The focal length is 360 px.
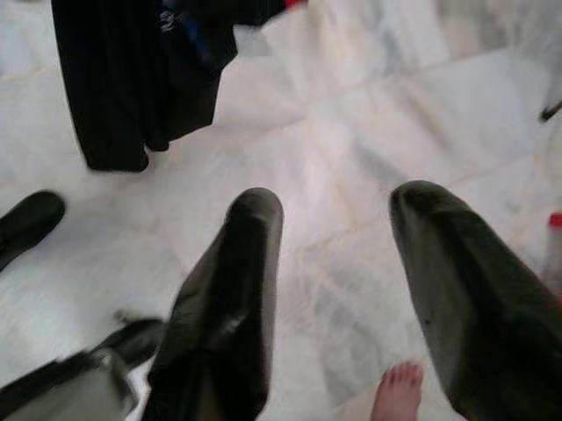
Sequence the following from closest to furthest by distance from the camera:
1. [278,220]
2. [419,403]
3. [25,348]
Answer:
[278,220] < [25,348] < [419,403]

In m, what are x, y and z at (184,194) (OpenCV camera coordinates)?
(-0.187, -0.023, 0.678)

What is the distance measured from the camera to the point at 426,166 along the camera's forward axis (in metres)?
0.850

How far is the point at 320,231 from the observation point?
0.747m

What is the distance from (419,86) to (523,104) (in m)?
0.332

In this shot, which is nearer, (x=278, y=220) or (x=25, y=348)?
(x=278, y=220)

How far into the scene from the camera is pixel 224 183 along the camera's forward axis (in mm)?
708

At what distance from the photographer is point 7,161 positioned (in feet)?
1.987

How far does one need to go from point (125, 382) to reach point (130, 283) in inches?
11.98

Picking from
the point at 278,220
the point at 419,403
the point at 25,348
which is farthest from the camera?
the point at 419,403

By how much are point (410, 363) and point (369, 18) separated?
2.706 feet

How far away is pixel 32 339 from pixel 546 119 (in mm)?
1306

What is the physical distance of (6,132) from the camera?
614mm

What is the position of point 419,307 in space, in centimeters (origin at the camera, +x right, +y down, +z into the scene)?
(3.2, 2.4, 8.3)

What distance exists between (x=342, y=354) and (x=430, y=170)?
1.551 ft

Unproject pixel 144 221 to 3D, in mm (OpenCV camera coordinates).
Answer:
(-252, 28, 648)

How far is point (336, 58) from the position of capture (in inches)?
33.41

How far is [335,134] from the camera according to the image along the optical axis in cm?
80.8

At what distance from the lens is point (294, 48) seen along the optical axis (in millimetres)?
820

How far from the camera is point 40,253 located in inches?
23.50

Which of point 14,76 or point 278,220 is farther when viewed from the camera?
point 14,76

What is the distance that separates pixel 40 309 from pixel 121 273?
133mm

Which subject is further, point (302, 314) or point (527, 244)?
point (527, 244)
